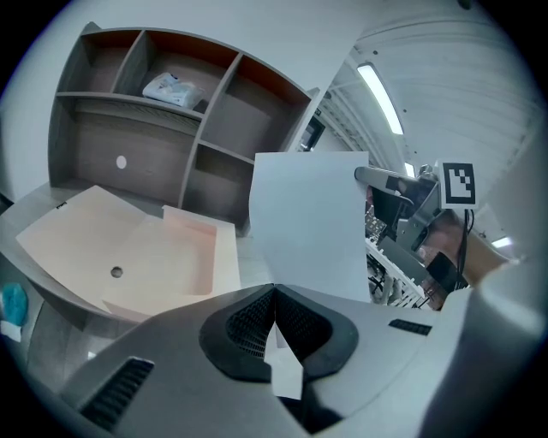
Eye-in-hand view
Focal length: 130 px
What distance separates the spot at x=205, y=265 from the camera? Report lengths in inches. Leave out the unit.
12.1
Looking at this photo, what's the depth of the spot at x=372, y=130? Report lengths in inches. Leave out the unit.
83.0
I'm wondering how far the spot at x=338, y=178 is from the spot at x=372, y=130. Report lengths in inches. Leave out the unit.
136.6
